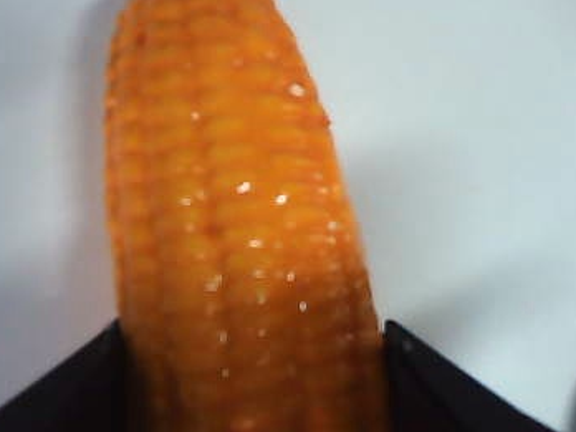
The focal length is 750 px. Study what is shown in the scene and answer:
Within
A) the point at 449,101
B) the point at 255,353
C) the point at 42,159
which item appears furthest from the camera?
the point at 449,101

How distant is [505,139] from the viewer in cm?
18.2

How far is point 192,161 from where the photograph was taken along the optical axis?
0.385ft

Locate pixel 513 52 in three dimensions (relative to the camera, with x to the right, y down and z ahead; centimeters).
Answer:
(5.5, -4.0, 18.5)

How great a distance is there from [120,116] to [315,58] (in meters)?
0.06

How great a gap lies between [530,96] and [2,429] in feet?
0.47

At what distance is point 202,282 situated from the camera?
0.11 m

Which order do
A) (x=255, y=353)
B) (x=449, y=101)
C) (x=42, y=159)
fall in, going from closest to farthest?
1. (x=255, y=353)
2. (x=42, y=159)
3. (x=449, y=101)

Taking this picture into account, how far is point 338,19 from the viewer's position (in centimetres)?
17.5

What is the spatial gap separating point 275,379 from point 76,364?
3.0 cm

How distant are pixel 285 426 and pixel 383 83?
0.09 metres

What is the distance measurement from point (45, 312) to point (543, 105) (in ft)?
0.41

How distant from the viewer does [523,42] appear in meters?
0.19

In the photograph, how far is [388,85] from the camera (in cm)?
17.7

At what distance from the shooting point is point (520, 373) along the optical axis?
7.02 inches

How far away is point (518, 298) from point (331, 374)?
0.267ft

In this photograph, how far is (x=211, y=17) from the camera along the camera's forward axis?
0.12 metres

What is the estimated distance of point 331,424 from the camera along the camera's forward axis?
11.2cm

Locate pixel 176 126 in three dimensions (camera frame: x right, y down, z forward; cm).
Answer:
(-1.8, -1.4, 11.9)

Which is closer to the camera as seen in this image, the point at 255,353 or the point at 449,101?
the point at 255,353

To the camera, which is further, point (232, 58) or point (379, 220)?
point (379, 220)

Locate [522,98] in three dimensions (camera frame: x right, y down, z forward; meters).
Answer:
(0.057, -0.029, 0.184)

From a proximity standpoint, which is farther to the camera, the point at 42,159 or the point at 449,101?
the point at 449,101
